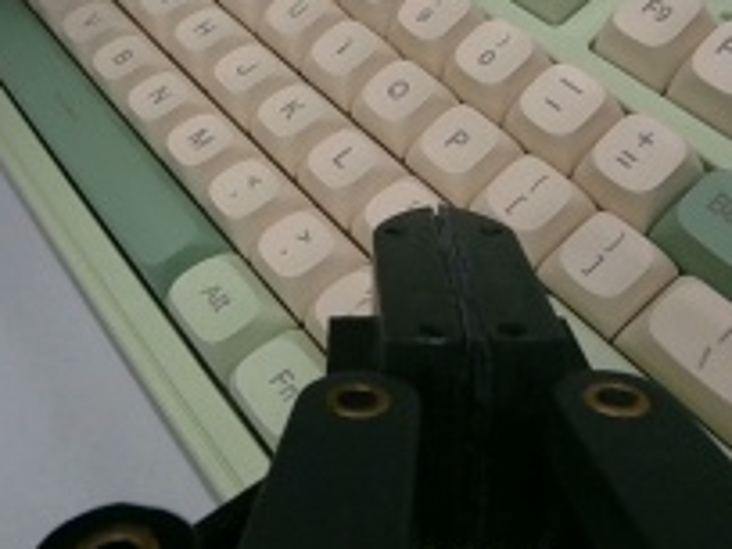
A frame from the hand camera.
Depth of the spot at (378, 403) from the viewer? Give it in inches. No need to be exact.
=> 3
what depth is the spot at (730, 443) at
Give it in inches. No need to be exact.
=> 5
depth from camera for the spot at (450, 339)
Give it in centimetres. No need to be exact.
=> 8
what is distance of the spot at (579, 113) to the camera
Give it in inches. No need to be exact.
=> 6
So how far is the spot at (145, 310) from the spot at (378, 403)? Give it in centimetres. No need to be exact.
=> 9
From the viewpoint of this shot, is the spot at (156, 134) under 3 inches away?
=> no
